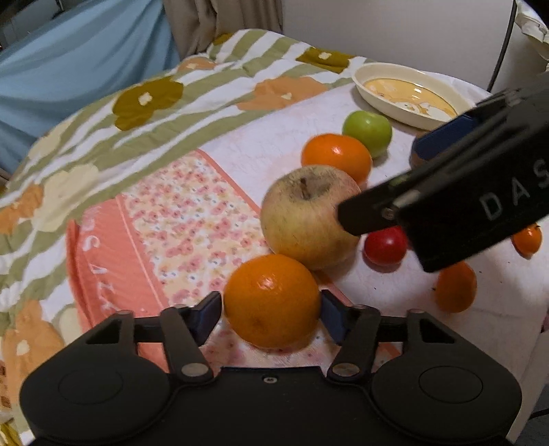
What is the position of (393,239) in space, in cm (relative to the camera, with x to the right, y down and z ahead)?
(8.8, 0.1, 16.9)

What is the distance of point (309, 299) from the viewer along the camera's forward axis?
131mm

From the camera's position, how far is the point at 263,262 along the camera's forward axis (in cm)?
13.8

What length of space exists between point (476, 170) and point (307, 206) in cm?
10.8

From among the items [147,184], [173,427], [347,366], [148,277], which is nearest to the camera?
[173,427]

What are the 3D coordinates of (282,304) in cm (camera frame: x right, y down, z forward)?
(0.6, 3.3, 12.5)

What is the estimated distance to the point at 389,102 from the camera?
0.255 meters

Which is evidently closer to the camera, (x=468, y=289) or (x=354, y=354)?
(x=354, y=354)

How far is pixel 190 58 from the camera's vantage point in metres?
0.944

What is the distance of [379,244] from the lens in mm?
171

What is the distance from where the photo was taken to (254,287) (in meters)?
0.129

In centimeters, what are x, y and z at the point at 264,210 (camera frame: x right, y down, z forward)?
(-0.4, -1.8, 16.3)

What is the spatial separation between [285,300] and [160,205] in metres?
0.177

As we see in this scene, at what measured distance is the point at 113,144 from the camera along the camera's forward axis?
0.621 meters

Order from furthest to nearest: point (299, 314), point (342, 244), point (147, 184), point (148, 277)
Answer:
point (147, 184), point (148, 277), point (342, 244), point (299, 314)

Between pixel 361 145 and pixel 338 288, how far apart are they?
12.1cm

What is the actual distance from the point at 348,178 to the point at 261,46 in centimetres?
106.9

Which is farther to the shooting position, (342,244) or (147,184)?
(147,184)

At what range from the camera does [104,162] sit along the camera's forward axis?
56.4 centimetres

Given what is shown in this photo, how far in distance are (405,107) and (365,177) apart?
0.207 metres

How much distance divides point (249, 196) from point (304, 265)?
0.104m

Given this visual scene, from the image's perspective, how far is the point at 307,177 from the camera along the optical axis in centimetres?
16.2
